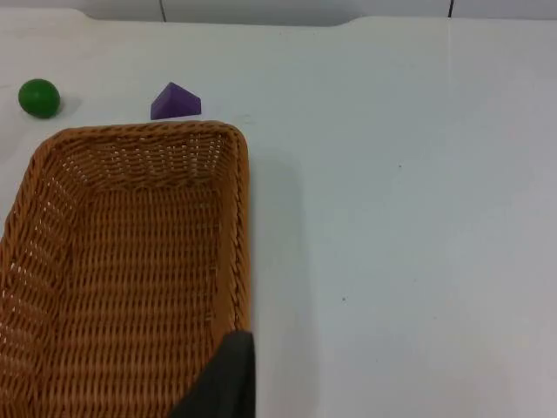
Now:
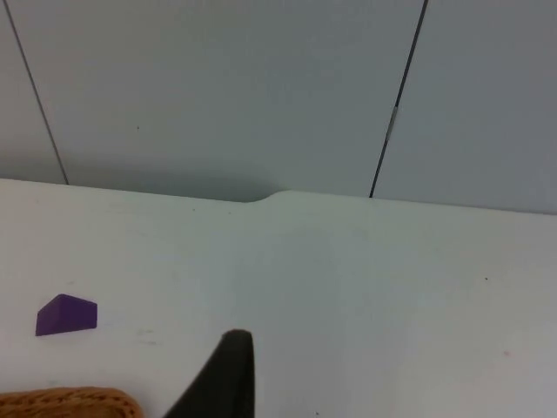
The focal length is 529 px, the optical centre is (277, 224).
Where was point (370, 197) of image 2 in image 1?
[448, 16]
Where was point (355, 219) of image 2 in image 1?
[437, 34]
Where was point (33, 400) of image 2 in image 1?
[152, 128]
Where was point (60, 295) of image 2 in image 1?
[170, 84]
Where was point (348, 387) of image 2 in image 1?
[430, 149]
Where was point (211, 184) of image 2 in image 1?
[297, 16]
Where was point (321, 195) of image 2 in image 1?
[403, 19]
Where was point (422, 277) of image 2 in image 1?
[504, 73]
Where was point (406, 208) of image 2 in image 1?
[489, 24]
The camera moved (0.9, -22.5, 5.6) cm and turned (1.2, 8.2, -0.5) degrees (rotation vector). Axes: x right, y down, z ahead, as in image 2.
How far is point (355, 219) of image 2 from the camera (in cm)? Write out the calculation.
Same point in image 1: (437, 34)
Lens distortion: small
Corrected for the turn = (437, 34) rotated by (-1.2, -8.2, 0.5) degrees = (358, 53)
Shift in y = 53 - 219 = -166 px
Pixels from centre = 53 - 224 = -171 px
Depth = (focal length × move down - pixels from centre × move ahead) / shift = (529 × (-22.5) - (-171) × 5.6) / (-166) = (-11902.5 - (-957.6)) / (-166) = -10944.9 / (-166) = 65.9 cm
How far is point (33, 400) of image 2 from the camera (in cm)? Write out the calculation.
Same point in image 1: (152, 128)
Lens distortion: small
Corrected for the turn = (152, 128) rotated by (-1.2, -8.2, 0.5) degrees = (70, 134)
Shift in y = 134 - 400 = -266 px
Pixels from centre = 134 - 224 = -90 px
Depth = (focal length × move down - pixels from centre × move ahead) / shift = (529 × (-22.5) - (-90) × 5.6) / (-266) = (-11902.5 - (-504)) / (-266) = -11398.5 / (-266) = 42.9 cm
